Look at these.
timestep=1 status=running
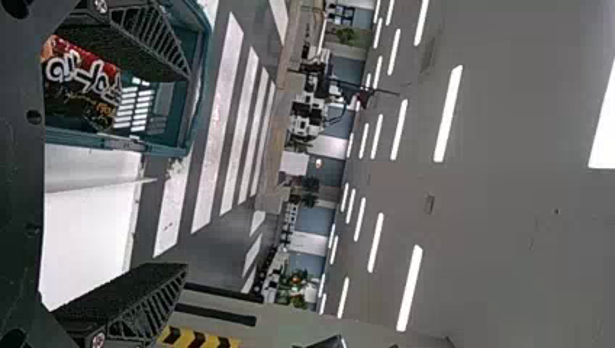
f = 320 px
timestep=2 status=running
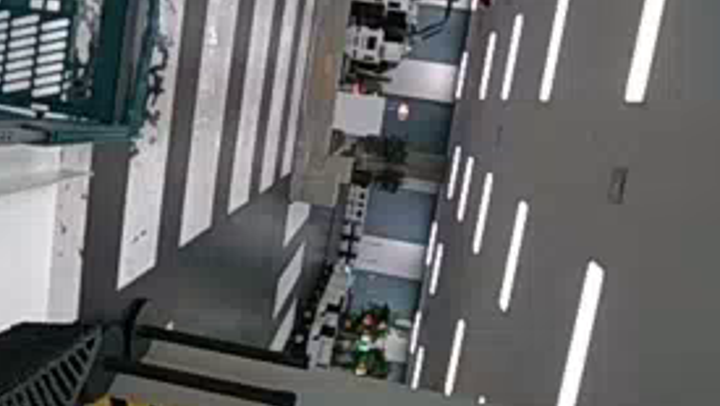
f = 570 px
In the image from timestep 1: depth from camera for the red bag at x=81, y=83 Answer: ~0.38 m.
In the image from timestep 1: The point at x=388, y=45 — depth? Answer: ~9.91 m.
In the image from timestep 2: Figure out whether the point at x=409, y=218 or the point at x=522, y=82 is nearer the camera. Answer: The point at x=522, y=82.
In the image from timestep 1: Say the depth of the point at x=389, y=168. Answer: ~6.87 m.
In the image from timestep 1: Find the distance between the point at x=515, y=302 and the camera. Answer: ~2.22 m.
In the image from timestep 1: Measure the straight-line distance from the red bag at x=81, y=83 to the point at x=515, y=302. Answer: ~2.75 m.
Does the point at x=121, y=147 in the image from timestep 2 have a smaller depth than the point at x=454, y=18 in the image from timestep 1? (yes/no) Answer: Yes.
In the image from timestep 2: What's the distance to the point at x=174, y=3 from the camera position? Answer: ~2.54 m.
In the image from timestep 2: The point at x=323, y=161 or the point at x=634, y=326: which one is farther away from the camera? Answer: The point at x=323, y=161.
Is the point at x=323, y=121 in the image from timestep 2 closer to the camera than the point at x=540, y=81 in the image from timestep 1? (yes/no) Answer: No.
